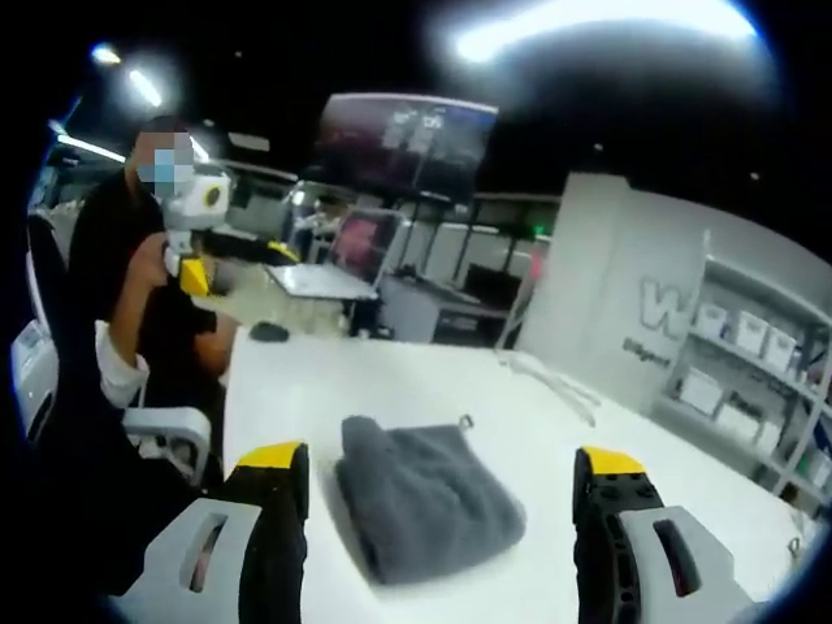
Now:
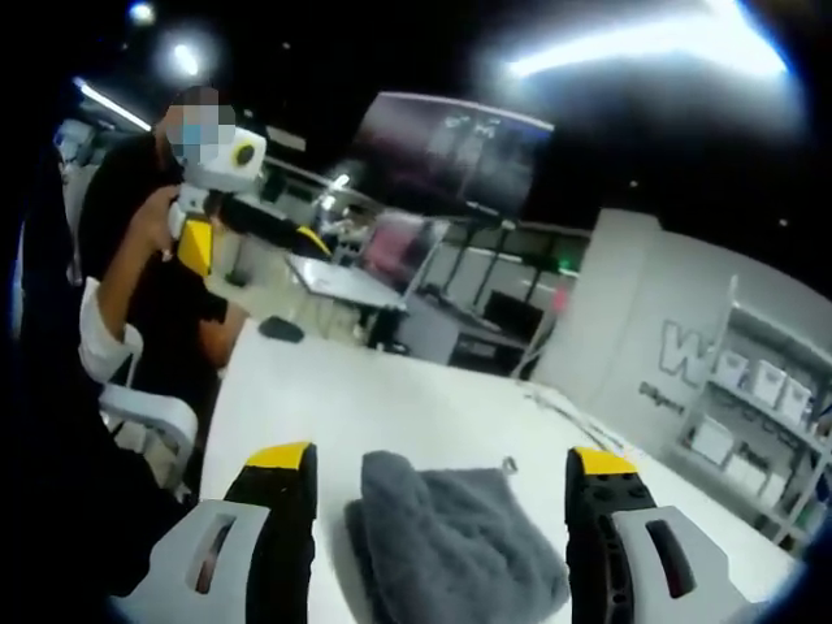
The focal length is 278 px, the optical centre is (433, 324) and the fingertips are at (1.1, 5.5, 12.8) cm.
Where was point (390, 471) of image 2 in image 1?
[362, 431]
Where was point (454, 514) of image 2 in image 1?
[415, 461]
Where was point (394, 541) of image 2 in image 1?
[367, 481]
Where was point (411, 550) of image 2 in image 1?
[379, 486]
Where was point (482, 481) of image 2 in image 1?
[441, 435]
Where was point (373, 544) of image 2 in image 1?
[354, 487]
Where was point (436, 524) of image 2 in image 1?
[399, 468]
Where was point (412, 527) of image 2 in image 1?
[379, 469]
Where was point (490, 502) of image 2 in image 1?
[447, 451]
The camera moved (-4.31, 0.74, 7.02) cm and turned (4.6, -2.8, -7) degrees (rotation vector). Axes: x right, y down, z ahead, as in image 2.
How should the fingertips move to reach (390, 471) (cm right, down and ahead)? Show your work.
In image 1: (362, 431)
Lens distortion: too large to triangulate
Depth by eye ≈ 20.3 cm
Right of the camera ≈ -3.5 cm
Down from the camera ≈ 12.1 cm
From the fingertips = (right, down, depth) − fingertips = (-3.5, 12.1, 20.3) − (1.1, 5.5, 12.8) = (-4.6, 6.6, 7.5) cm
Between the fingers? no
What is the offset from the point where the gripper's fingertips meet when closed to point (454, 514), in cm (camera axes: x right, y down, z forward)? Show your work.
In image 1: (415, 461)
Lens distortion: too large to triangulate
Depth by eye ≈ 19.9 cm
Right of the camera ≈ 1.8 cm
Down from the camera ≈ 16.4 cm
From the fingertips = (right, down, depth) − fingertips = (1.8, 16.4, 19.9) − (1.1, 5.5, 12.8) = (0.7, 10.9, 7.1) cm
Between the fingers? no
